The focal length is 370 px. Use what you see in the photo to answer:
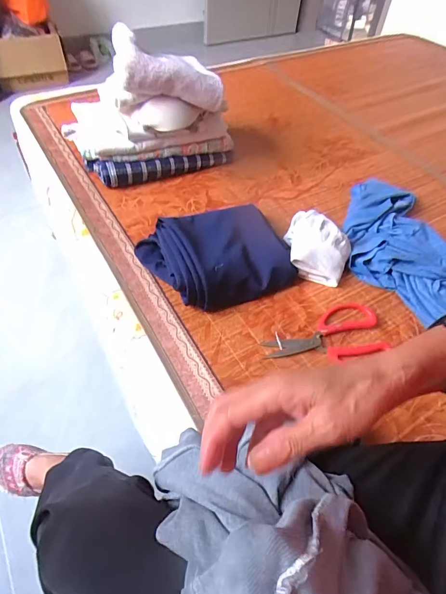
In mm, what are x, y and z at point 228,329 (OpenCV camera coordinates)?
(8, 49, 548)

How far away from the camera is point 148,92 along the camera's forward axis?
2.123 ft

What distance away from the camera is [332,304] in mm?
585

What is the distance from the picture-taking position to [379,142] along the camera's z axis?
0.91m

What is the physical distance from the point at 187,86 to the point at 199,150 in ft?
0.49

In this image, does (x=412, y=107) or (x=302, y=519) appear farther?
(x=412, y=107)

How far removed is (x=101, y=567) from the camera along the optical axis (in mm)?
307

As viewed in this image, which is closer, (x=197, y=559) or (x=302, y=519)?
(x=302, y=519)

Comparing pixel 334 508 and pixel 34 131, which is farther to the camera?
pixel 34 131

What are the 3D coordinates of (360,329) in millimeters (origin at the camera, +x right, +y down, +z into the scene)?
(210, 49, 559)

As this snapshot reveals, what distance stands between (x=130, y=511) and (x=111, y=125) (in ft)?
2.08

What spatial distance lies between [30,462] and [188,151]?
2.169 ft

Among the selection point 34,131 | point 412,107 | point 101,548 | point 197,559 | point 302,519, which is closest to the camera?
point 302,519

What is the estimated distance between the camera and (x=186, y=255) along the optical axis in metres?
0.54

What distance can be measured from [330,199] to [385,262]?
218 mm

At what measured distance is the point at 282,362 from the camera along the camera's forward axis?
520 millimetres

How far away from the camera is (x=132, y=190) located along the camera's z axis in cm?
74.5

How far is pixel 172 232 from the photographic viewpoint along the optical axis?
554 mm

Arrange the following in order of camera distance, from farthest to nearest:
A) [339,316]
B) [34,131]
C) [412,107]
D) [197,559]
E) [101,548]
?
1. [412,107]
2. [34,131]
3. [339,316]
4. [101,548]
5. [197,559]

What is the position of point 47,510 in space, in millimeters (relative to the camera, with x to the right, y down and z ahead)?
(-156, 191, 326)

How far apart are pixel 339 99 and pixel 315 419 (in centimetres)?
108.8

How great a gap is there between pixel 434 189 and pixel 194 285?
62.3 centimetres

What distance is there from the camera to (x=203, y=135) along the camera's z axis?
76.0 cm
